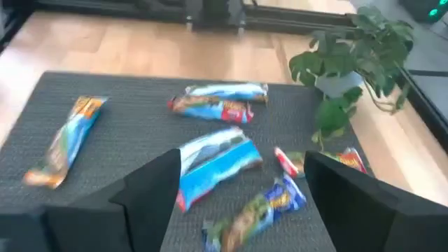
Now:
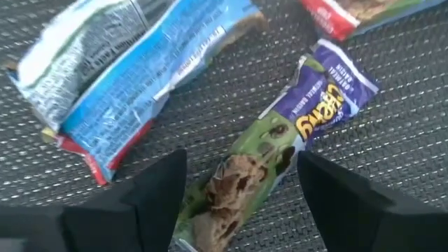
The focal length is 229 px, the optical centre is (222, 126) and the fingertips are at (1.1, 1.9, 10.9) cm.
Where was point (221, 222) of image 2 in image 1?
[233, 235]
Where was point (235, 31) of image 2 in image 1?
[251, 164]
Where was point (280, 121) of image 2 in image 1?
[264, 200]
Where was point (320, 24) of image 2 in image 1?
[285, 169]
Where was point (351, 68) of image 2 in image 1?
[296, 189]
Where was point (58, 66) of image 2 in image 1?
[187, 160]
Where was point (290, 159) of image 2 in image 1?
[265, 217]
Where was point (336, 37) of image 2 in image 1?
[291, 175]
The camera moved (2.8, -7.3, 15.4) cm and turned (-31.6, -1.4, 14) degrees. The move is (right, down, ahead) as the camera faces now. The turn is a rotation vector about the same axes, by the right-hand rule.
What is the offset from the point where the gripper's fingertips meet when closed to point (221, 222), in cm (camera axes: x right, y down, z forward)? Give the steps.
In image 1: (233, 235)
Lens distortion: small
Without the rotation = (233, 235) rotated by (31.6, 1.4, -14) degrees = (246, 97)
Parallax in y = 97 - 222 = -125 px
Pixels from centre = 97 - 126 = -29 px
Depth = (focal length * move down - pixels from centre * move ahead) / parallax = (229 * (-7.3) - (-29) * 15.4) / (-125) = (-1671.7 - (-446.6)) / (-125) = -1225.1 / (-125) = 9.8 cm
Right of the camera = (x - centre x) * depth / focal length = (221 - 222) * 9.8 / 229 = 0.0 cm
Down from the camera = (y - centre y) * depth / focal length = (222 - 126) * 9.8 / 229 = 4.1 cm
Offset = (right, down, depth) - fingertips = (0.0, 4.1, 9.8) - (1.1, 1.9, 10.9) = (-1.1, 2.2, -1.1) cm
Between the fingers? maybe
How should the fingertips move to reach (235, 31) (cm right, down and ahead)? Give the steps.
In image 1: (251, 164)
Lens distortion: small
Without the rotation = (251, 164) rotated by (31.6, 1.4, -14) degrees = (252, 24)
Parallax in x = 252 - 235 = 17 px
Pixels from centre = 252 - 222 = 30 px
Depth = (focal length * move right - pixels from centre * move ahead) / parallax = (229 * 2.8 - 30 * 15.4) / 17 = (641.2 - 462) / 17 = 179.2 / 17 = 10.5 cm
Right of the camera = (x - centre x) * depth / focal length = (235 - 222) * 10.5 / 229 = 0.6 cm
Down from the camera = (y - centre y) * depth / focal length = (31 - 126) * 10.5 / 229 = -4.4 cm
Offset = (right, down, depth) - fingertips = (0.6, -4.4, 10.5) - (1.1, 1.9, 10.9) = (-0.5, -6.3, -0.4) cm
Between the fingers? no
